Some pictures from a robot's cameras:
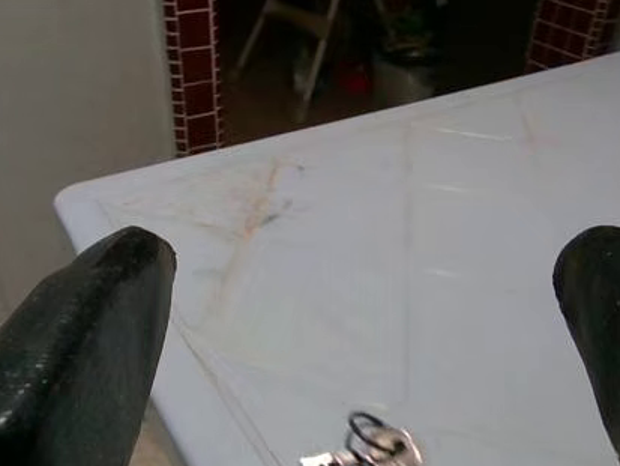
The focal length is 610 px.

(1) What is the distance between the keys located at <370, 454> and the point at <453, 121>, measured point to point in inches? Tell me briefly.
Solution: That's roughly 15.3 in.
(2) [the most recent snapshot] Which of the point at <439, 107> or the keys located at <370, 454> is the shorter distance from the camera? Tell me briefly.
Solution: The keys located at <370, 454>, by the look of it.
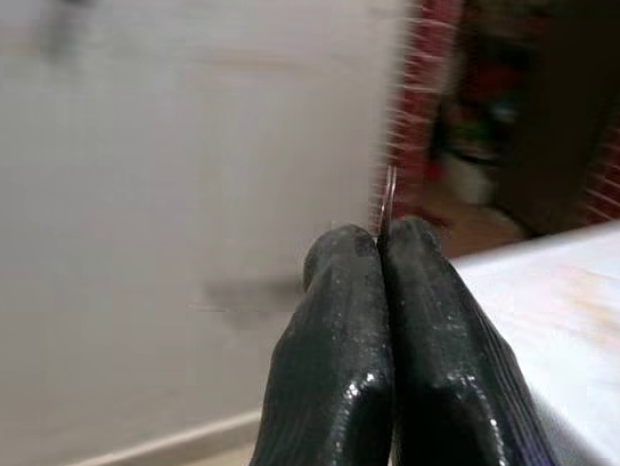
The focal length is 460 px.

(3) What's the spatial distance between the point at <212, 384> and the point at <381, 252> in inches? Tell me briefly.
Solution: 34.9 in
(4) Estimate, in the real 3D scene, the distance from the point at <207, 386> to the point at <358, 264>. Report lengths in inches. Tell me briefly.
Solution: I get 35.4 in.
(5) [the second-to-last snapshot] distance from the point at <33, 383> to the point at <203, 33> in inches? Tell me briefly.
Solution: Approximately 33.2 in.
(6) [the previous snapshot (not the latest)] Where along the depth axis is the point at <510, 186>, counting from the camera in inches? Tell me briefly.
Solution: Maybe 19.2 in.
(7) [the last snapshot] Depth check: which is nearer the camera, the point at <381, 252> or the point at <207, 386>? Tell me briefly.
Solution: The point at <381, 252>, it seems.
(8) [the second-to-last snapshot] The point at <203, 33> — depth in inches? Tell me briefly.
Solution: Somewhere near 33.2 in.
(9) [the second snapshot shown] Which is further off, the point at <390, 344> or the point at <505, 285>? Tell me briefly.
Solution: The point at <505, 285> is farther.
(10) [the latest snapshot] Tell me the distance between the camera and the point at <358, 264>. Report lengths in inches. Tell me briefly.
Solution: Roughly 3.0 in.
